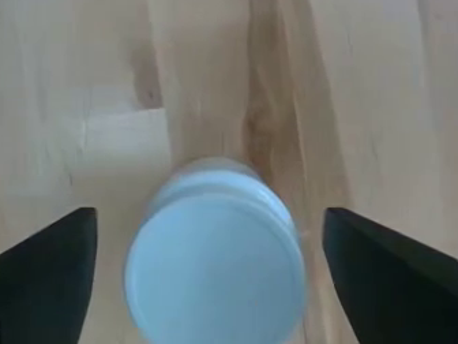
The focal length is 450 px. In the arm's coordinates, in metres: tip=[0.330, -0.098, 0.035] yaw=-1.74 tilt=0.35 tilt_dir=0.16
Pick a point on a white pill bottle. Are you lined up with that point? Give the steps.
White pill bottle: pixel (214, 262)
Where the gripper would land: (222, 230)
Error right in the picture ≈ -0.001 m
Error up in the picture ≈ -0.001 m
Picture right, in the arm's axes = (cos(yaw), sin(yaw)) = (cos(-1.74), sin(-1.74)) = (-0.168, -0.986)
Picture up, in the arm's axes = (-sin(yaw), cos(yaw)) = (0.986, -0.168)
Move = error right · picture right + error up · picture up = -0.001 · (-0.168, -0.986) + (-0.001) · (0.986, -0.168) = (-0.001, 0.001) m
Goal = tip + move = (0.330, -0.098) + (-0.001, 0.001) = (0.329, -0.097) m
Distance to move = √((-0.001)² + 0.001²) = 0.001 m
Lined up (within 0.02 m)? 0.001 < 0.02, so yes
